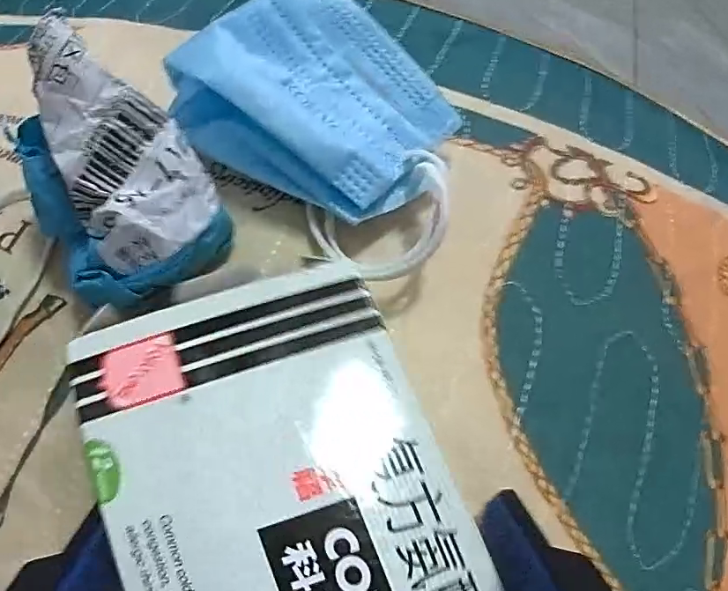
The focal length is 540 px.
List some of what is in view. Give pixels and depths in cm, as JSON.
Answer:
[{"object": "medicine box", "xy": [309, 540], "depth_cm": 9.4}]

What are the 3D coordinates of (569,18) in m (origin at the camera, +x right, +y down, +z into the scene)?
(0.298, -0.401, 0.667)

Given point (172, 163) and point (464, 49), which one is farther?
point (464, 49)

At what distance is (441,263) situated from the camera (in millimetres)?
151

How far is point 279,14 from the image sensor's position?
0.474ft

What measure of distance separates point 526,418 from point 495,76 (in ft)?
0.422

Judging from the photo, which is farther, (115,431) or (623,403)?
(623,403)

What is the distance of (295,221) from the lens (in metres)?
0.153

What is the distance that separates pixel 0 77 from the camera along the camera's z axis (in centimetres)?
18.0

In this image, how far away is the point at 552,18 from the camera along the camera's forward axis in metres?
0.657

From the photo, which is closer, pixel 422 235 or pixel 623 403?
pixel 623 403

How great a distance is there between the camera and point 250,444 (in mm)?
103

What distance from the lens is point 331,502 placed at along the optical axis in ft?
0.323

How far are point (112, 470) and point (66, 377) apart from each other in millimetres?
42

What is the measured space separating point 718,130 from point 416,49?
2.043 ft

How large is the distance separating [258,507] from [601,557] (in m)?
0.085

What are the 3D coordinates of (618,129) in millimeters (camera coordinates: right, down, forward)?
(96, -64, 183)

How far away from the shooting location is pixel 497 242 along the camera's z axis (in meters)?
0.156
